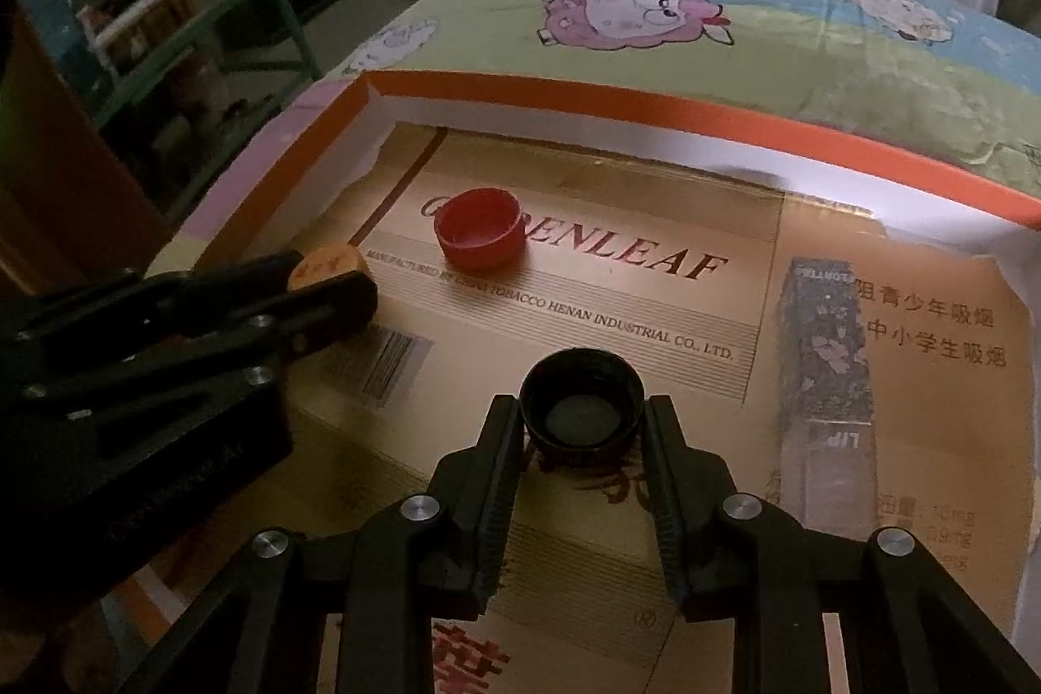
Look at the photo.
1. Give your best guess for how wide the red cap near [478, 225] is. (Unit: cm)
3.0 cm
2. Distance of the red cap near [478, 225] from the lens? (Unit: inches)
6.7 in
